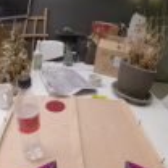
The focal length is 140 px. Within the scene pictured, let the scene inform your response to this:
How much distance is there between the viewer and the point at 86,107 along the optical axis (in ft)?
2.126

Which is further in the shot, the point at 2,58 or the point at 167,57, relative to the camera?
the point at 167,57

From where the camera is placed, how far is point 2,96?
517mm

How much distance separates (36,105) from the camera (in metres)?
0.309

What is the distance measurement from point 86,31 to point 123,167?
2.535 m

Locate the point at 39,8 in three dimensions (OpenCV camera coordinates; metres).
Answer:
(-0.817, -1.419, 2.226)

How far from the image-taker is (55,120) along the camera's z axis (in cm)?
53.4

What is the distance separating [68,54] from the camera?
1131 millimetres

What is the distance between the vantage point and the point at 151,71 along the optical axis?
0.681 m

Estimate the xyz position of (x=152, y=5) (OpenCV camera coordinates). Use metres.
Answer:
(1.543, -1.967, 2.664)

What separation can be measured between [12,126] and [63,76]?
1.688 feet

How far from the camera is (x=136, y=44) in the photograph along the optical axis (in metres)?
0.721

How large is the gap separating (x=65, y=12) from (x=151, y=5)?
196.7cm

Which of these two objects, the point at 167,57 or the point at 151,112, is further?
the point at 167,57

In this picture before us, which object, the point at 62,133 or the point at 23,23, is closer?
the point at 62,133

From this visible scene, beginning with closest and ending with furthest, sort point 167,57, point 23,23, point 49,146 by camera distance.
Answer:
point 49,146
point 23,23
point 167,57

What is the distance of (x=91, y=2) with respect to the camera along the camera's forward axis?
7.663 ft

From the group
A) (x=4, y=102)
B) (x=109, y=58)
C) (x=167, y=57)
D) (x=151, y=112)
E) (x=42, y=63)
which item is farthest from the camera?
(x=167, y=57)

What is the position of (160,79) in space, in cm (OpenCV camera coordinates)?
(219.5, -19.8, 366.5)

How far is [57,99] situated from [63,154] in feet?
1.065

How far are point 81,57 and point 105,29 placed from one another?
24.66 inches

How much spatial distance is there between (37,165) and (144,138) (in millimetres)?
396

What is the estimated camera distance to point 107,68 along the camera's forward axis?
1069 mm
